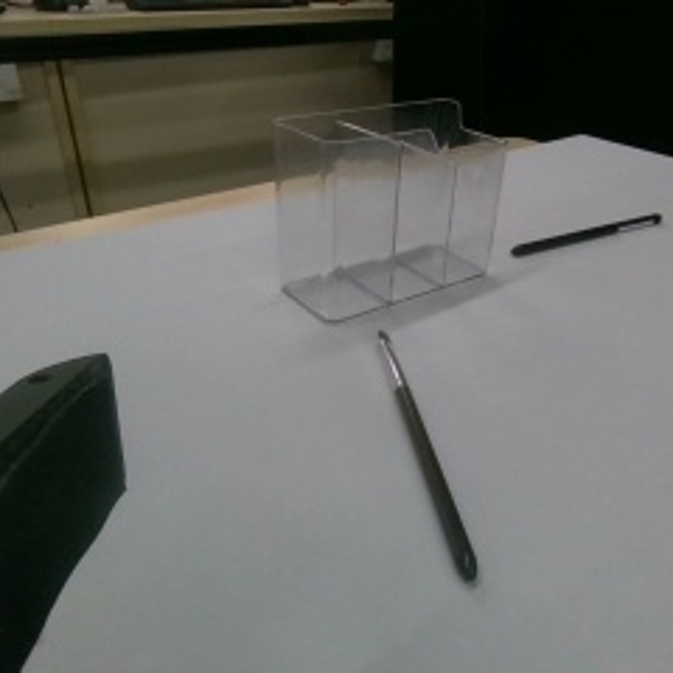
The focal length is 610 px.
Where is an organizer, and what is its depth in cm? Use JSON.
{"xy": [388, 175], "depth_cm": 31.2}
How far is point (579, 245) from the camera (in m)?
0.444
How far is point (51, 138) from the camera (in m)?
1.362
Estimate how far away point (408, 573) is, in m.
0.202
